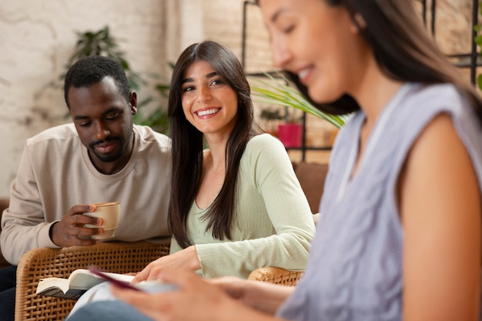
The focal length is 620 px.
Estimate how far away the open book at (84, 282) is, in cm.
158.0
